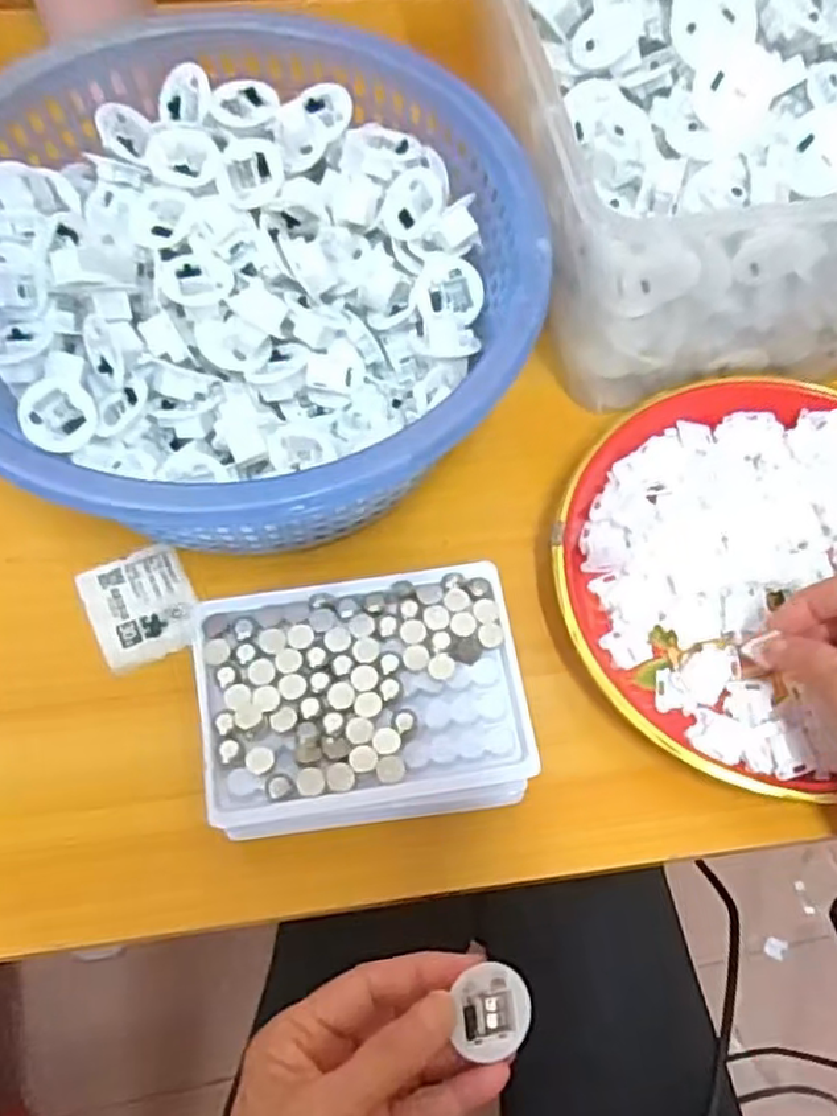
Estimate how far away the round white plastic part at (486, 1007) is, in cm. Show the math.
Opposite edges: (491, 961), (491, 1065)
Physical size ≈ 3.8 cm
Apparent size = 1065 - 961 = 104 px
Focal length ≈ 900 px
Distance from the camera = focal length · physical size / apparent size = 900 · 3.8 / 104 = 32.9 cm
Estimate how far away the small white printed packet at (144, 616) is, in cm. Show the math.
Opposite edges: (89, 625), (191, 585)
Physical size ≈ 5.3 cm
Apparent size = √((191 - 89)² + (625 - 585)²) = 110 px
Distance from the camera = focal length · physical size / apparent size = 900 · 5.3 / 110 = 43.4 cm
